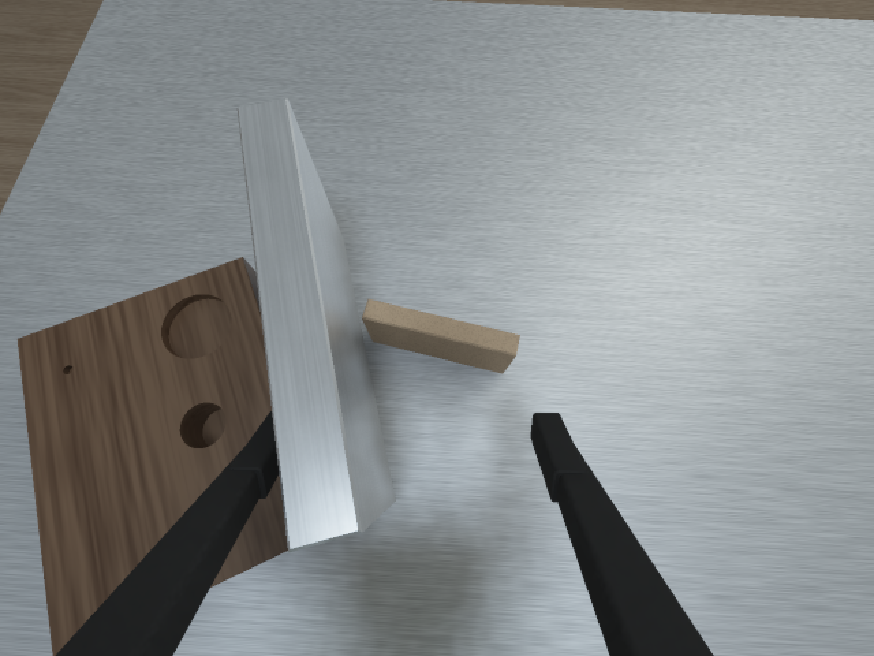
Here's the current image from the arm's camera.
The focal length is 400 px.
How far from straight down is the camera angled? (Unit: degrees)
19 degrees
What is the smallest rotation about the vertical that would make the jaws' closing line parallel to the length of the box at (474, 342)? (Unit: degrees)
14 degrees
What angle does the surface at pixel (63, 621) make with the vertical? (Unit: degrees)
90 degrees
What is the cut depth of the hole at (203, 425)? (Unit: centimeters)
1.9 centimeters
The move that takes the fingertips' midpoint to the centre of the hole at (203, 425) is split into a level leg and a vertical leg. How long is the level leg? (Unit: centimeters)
9.6 centimeters
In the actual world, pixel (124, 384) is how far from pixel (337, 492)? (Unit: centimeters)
14.2 centimeters
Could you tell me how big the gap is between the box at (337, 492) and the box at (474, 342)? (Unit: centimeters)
0.5 centimeters
